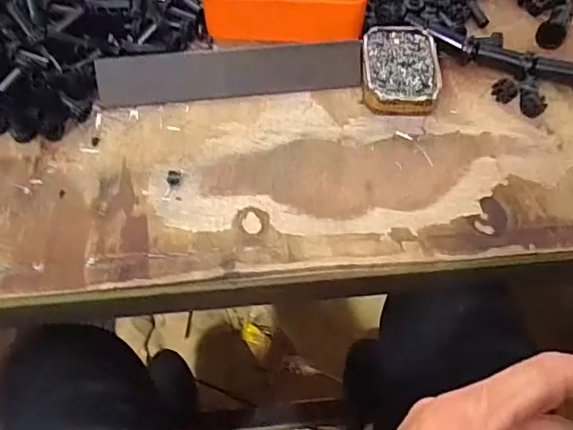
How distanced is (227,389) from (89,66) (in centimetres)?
77.2

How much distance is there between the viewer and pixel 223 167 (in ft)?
1.300

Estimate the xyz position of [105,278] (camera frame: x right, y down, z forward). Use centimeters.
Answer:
(-12.0, 4.2, 34.2)

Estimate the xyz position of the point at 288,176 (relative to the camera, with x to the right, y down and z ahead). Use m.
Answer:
(0.001, -0.029, 0.394)

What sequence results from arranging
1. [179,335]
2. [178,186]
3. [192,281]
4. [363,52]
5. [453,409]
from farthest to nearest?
[179,335] > [363,52] > [178,186] > [192,281] > [453,409]

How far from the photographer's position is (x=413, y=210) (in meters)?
0.379

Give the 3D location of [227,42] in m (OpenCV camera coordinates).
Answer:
(-0.054, -0.158, 0.472)

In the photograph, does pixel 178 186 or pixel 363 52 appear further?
pixel 363 52

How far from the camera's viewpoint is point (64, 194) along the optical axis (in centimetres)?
37.5

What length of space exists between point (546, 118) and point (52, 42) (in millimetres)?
410

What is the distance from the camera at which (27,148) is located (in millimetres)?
399

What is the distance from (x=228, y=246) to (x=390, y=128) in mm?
165

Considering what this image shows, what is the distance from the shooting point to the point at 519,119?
0.424 metres

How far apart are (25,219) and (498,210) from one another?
0.339 meters

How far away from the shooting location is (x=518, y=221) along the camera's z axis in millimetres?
372

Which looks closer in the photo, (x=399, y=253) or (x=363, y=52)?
(x=399, y=253)

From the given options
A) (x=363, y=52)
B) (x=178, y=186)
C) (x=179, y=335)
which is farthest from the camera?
(x=179, y=335)

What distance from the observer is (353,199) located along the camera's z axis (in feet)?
1.262

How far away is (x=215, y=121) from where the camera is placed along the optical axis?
1.371ft

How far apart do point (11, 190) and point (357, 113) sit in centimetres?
27.2

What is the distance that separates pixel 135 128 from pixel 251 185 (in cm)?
10.8

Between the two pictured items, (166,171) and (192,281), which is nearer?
(192,281)

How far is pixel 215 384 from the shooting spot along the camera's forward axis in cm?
102.8
